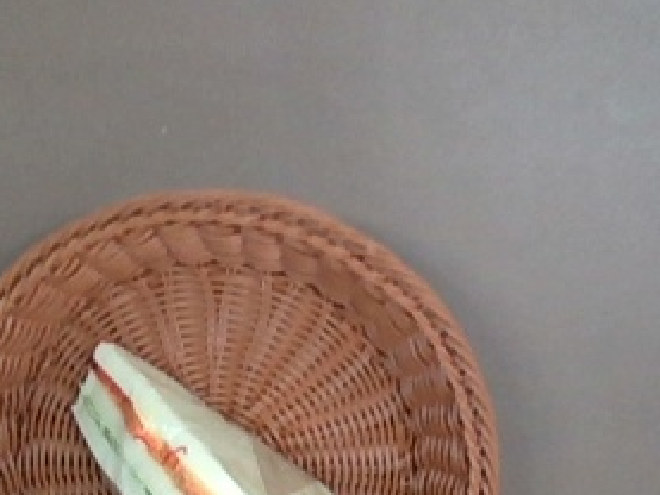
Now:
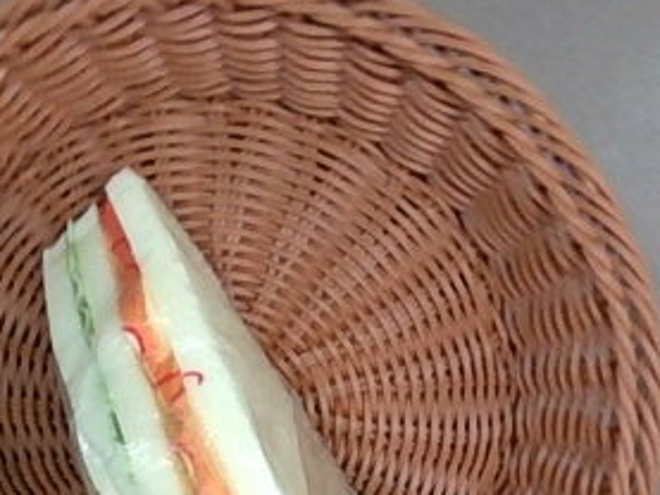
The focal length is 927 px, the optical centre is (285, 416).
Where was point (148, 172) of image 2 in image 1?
[115, 336]
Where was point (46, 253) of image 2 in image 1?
[73, 408]
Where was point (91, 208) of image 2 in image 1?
[90, 371]
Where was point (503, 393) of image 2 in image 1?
[388, 383]
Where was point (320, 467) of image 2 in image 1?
[279, 473]
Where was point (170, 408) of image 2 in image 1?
[174, 472]
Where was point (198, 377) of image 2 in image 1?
[183, 449]
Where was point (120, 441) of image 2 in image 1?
out of view
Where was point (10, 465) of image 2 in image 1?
out of view
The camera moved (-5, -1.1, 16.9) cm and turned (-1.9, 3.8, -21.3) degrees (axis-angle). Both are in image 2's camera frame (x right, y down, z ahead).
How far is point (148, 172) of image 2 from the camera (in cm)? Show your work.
In image 1: (115, 336)
Lens distortion: small
Without the rotation = (115, 336) rotated by (1.9, -3.8, 21.3) degrees = (98, 236)
Disparity in y = 236 - 172 = 64 px
Pixels from centre = 236 - 416 = -180 px
Depth = (focal length · move down - pixels from centre · move ahead) / disparity = (927 · (-1.1) - (-180) · 16.9) / 64 = (-1019.7 - (-3042)) / 64 = 2022.3 / 64 = 31.6 cm
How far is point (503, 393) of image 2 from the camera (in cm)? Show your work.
In image 1: (388, 383)
Lens distortion: small
Without the rotation = (388, 383) rotated by (1.9, -3.8, 21.3) degrees = (338, 381)
Disparity in x = 338 - 503 = -165 px
Pixels from centre = 338 - 285 = 53 px
Depth = (focal length · move right - pixels from centre · move ahead) / disparity = (927 · (-5) - 53 · 16.9) / (-165) = (-4635 - 895.7) / (-165) = -5530.7 / (-165) = 33.5 cm
